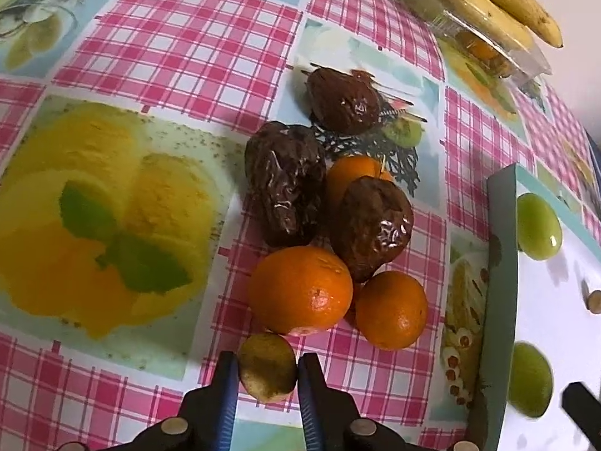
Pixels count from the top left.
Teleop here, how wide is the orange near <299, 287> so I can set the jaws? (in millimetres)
Approx. 38 millimetres
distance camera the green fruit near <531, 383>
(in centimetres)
Approx. 14.6 centimetres
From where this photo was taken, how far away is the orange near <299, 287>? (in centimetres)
Approx. 11.7 centimetres
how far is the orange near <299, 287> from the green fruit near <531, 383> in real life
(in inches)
Approx. 6.2 inches
